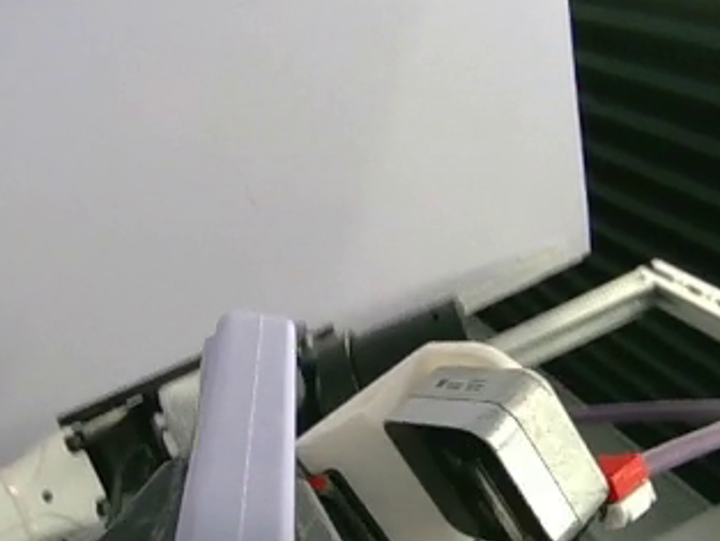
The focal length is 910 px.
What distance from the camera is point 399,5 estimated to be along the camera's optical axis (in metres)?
0.864

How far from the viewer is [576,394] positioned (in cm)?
381.3

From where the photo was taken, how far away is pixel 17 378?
2.649ft

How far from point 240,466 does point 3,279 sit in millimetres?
731

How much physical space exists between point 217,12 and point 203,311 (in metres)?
0.274

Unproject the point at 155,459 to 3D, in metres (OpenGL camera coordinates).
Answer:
(-0.136, -0.125, -0.584)

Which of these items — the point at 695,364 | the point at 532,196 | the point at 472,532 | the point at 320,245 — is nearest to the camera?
the point at 472,532

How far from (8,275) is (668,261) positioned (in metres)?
2.663

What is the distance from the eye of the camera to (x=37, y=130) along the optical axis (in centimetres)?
74.5

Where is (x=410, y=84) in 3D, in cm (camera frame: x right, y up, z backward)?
(4.5, 17.5, -89.9)

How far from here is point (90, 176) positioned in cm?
78.0

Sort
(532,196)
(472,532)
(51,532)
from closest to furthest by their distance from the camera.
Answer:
(472,532) → (51,532) → (532,196)

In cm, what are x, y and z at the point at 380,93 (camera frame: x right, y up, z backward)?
(1.7, 16.4, -88.6)

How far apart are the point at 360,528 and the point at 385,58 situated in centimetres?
69.6

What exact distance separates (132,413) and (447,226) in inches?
19.04

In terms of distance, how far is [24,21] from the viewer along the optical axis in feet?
2.339

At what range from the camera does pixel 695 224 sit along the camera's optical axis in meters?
2.934

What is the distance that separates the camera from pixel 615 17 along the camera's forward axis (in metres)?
2.852

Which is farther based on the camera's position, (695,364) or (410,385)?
(695,364)

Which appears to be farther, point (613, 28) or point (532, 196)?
point (613, 28)

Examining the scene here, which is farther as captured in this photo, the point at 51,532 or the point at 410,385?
the point at 51,532

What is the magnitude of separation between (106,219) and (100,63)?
134 mm

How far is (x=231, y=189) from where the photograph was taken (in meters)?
0.848
